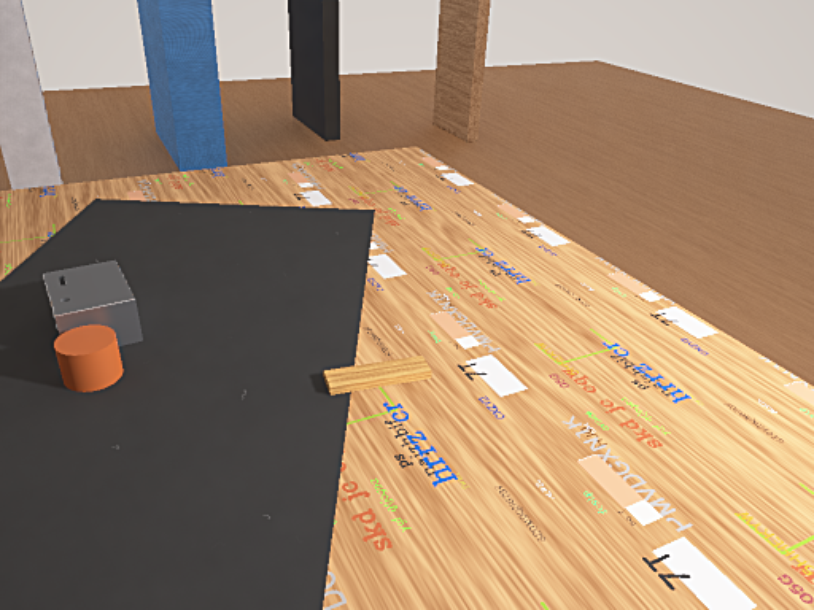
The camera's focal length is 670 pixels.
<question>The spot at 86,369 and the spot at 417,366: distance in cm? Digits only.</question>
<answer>23.1</answer>
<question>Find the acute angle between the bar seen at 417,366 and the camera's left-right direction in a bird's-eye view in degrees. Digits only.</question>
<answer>19</answer>
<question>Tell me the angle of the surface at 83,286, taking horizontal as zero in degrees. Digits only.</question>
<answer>0</answer>
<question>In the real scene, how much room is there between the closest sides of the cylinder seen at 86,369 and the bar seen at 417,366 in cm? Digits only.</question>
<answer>14.6</answer>
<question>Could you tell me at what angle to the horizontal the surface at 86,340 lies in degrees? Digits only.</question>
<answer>0</answer>
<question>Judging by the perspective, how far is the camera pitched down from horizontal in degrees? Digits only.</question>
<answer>30</answer>
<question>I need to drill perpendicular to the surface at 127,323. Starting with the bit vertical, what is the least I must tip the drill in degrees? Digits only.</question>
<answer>90</answer>
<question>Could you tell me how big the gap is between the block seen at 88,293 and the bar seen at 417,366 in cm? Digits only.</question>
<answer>15.2</answer>
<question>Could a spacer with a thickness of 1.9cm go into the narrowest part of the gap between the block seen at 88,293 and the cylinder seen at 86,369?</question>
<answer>no</answer>
